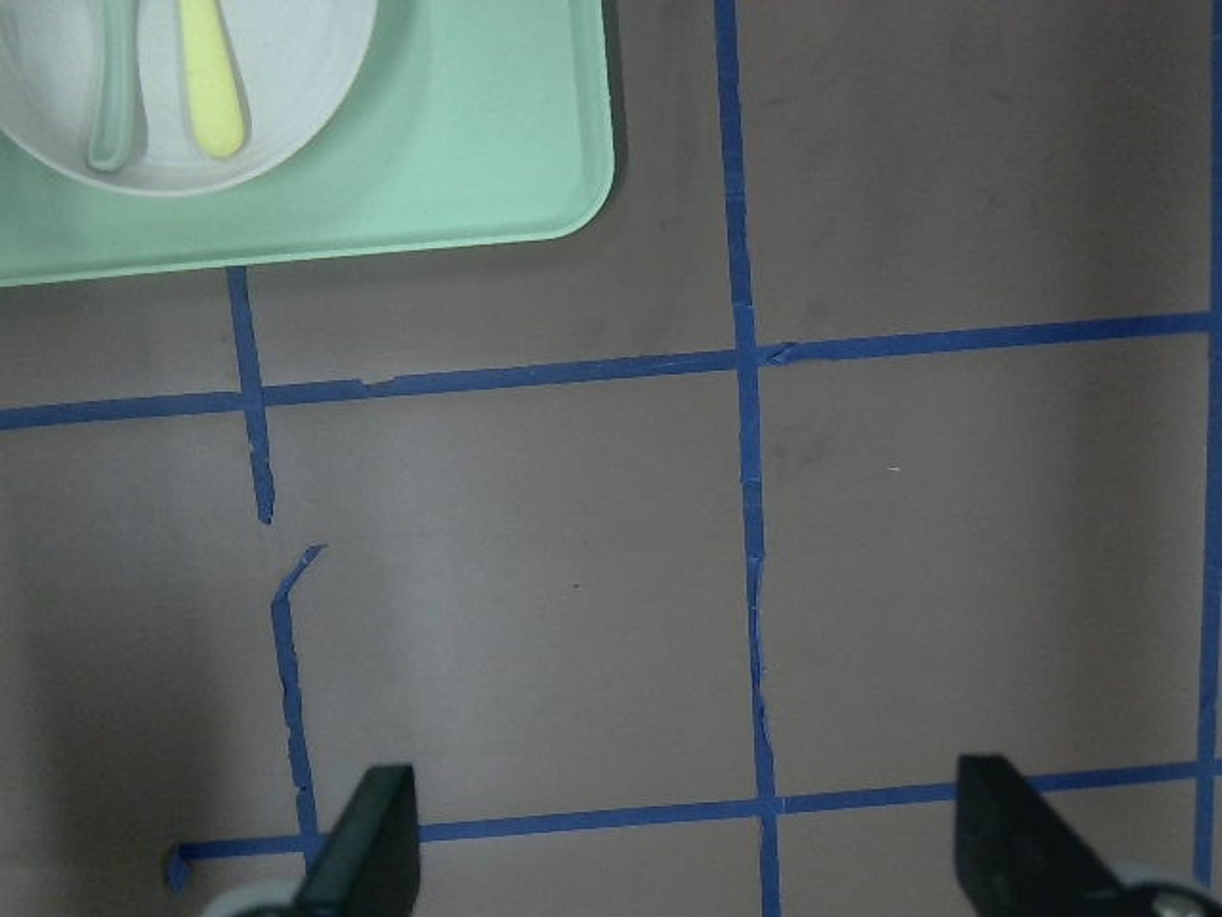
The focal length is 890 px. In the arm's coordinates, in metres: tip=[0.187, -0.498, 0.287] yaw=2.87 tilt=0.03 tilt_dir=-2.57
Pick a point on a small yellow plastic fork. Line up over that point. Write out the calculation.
Small yellow plastic fork: pixel (218, 123)
Spot straight below the gripper: (632, 528)
Gap right in the picture ≈ -0.186 m
Gap up in the picture ≈ 0.196 m
Picture right, in the arm's axes = (cos(yaw), sin(yaw)) = (cos(2.87), sin(2.87)) = (-0.963, 0.268)
Picture up, in the arm's axes = (-sin(yaw), cos(yaw)) = (-0.268, -0.963)
Move = gap right × picture right + gap up × picture up = -0.186 × (-0.963, 0.268) + 0.196 × (-0.268, -0.963) = (0.127, -0.239) m
Target = tip + move = (0.187, -0.498) + (0.127, -0.239) = (0.314, -0.737) m
Length of the move = √(0.127² + (-0.239)²) = 0.271 m
Already lined up (within 0.02 m)? 0.271 ≥ 0.02, so no
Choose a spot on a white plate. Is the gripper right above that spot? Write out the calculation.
White plate: pixel (298, 48)
Spot straight below the gripper: (632, 528)
Gap right in the picture ≈ -0.149 m
Gap up in the picture ≈ 0.229 m
Picture right, in the arm's axes = (cos(yaw), sin(yaw)) = (cos(2.87), sin(2.87)) = (-0.963, 0.268)
Picture up, in the arm's axes = (-sin(yaw), cos(yaw)) = (-0.268, -0.963)
Move = gap right × picture right + gap up × picture up = -0.149 × (-0.963, 0.268) + 0.229 × (-0.268, -0.963) = (0.082, -0.260) m
Target = tip + move = (0.187, -0.498) + (0.082, -0.260) = (0.269, -0.758) m
Length of the move = √(0.082² + (-0.260)²) = 0.273 m
Lined up (within 0.02 m)? 0.273 ≥ 0.02, so no
